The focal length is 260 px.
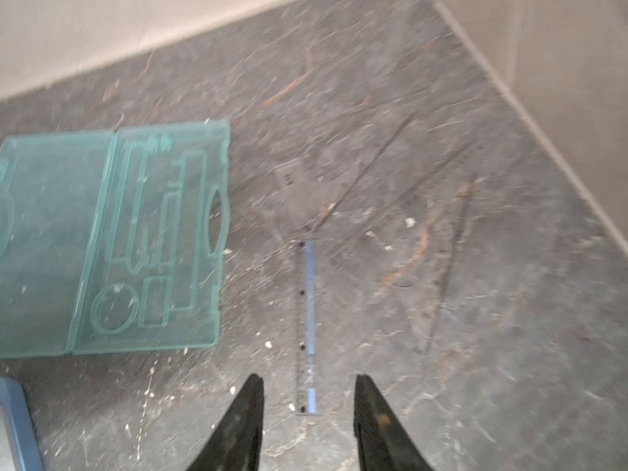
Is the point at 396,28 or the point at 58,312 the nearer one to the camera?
the point at 58,312

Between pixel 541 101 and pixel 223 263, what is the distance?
0.462 metres

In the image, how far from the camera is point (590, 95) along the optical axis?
1.024ft

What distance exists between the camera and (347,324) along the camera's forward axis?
266 mm

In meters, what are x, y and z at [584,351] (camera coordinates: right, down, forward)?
(0.253, 0.101, 0.249)

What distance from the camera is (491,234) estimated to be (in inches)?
11.31

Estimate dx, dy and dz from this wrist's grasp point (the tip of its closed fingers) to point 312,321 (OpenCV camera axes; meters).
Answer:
(-0.002, 0.031, 0.173)

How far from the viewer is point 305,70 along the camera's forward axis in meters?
0.372

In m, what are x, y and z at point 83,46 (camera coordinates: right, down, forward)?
(-0.342, -0.261, 0.387)

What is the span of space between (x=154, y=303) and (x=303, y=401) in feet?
0.595

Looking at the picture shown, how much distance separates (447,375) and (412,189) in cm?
18.2

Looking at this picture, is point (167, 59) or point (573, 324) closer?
point (573, 324)

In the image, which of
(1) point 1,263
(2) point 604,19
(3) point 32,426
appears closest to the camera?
(3) point 32,426

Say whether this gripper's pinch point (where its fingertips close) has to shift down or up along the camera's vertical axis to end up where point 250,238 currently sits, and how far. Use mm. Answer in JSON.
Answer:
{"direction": "up", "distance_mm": 47}

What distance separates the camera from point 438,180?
0.309m

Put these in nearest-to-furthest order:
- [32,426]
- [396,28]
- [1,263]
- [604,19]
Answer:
1. [32,426]
2. [604,19]
3. [1,263]
4. [396,28]

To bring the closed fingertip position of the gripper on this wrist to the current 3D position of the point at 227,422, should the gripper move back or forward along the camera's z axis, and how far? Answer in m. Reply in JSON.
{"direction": "back", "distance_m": 0.025}

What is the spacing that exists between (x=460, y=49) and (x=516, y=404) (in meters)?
0.405

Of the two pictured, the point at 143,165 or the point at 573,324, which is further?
the point at 143,165

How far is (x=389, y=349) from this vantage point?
0.257 metres

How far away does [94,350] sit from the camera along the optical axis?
0.876ft

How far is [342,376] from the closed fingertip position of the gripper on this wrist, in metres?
0.175

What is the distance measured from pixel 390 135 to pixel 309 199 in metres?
0.130

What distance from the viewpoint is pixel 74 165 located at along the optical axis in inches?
13.38

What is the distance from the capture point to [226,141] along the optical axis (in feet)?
1.115

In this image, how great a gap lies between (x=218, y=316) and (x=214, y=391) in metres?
0.065

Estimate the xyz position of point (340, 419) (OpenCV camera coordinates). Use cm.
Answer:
(2.3, 15.7, 24.1)
